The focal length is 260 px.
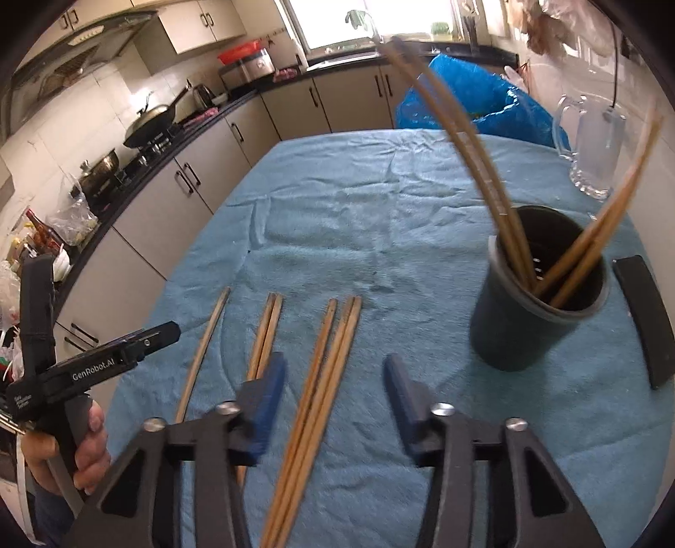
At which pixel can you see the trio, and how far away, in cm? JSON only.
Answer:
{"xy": [325, 371], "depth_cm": 20.4}

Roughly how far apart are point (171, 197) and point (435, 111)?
1.092 m

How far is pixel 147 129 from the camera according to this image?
80.0 cm

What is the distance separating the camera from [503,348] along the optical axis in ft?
0.470

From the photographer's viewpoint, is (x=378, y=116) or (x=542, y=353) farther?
(x=378, y=116)

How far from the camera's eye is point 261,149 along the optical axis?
132.5 cm

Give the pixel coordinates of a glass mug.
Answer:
(591, 143)

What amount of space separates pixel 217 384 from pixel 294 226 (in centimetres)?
21.1

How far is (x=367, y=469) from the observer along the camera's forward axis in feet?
0.507

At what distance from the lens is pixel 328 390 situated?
0.640 ft

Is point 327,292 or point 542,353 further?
point 327,292

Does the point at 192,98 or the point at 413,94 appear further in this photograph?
the point at 192,98

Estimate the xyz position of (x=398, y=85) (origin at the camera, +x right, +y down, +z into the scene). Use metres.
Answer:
(0.331, -1.046, 0.969)

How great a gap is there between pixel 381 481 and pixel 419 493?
0.030 m

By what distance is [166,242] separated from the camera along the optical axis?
885 millimetres

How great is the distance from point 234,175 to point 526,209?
1346 millimetres

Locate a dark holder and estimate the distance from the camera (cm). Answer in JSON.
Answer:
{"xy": [536, 304], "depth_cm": 9.5}

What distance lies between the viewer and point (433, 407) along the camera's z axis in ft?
0.250

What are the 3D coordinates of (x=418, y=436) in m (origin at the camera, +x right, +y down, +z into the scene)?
(0.027, 0.045, 0.068)

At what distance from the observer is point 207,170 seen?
1.009 meters

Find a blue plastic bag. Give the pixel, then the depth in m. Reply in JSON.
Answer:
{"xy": [464, 101], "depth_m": 0.491}
